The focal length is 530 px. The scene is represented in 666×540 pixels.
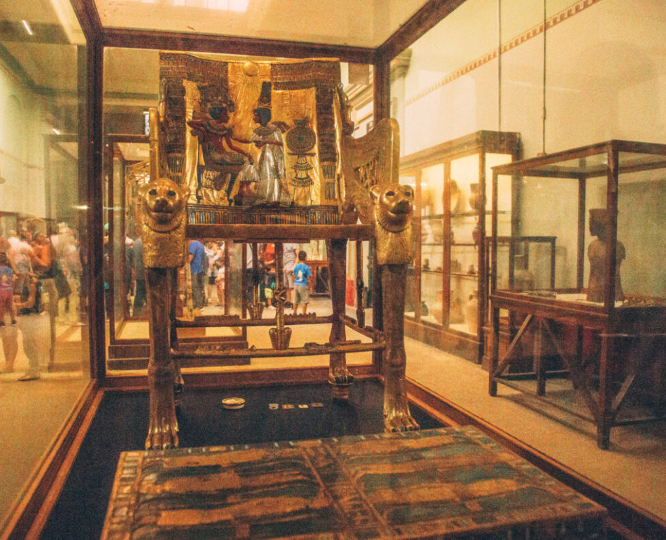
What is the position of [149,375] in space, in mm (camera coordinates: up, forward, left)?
(-406, 2024, 708)

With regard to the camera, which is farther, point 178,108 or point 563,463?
point 178,108

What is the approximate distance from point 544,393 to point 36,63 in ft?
7.32

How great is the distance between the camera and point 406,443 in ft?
5.30

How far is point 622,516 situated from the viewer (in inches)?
60.9

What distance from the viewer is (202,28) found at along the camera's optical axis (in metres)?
2.93

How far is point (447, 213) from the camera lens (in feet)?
10.8

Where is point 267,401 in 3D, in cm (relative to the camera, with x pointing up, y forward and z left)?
(-70, 281, 35)

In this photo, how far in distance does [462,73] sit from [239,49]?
4.35 feet

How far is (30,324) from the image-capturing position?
159cm

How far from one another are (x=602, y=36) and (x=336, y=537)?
1639 mm

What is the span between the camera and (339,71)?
8.95 feet

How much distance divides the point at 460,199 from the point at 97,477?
2368mm

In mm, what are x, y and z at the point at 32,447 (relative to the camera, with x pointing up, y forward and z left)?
(-569, 1676, 960)

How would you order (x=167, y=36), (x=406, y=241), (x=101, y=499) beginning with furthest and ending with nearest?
(x=167, y=36), (x=406, y=241), (x=101, y=499)

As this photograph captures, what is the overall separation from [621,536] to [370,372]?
6.50ft

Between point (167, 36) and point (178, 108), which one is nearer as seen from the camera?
point (178, 108)

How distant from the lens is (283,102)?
8.77ft

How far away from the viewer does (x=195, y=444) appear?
2.16 meters

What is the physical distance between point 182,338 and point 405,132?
202cm

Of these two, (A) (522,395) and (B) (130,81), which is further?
(B) (130,81)

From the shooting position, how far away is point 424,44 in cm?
285

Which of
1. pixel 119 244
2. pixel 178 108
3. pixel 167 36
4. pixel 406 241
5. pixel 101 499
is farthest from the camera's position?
pixel 119 244
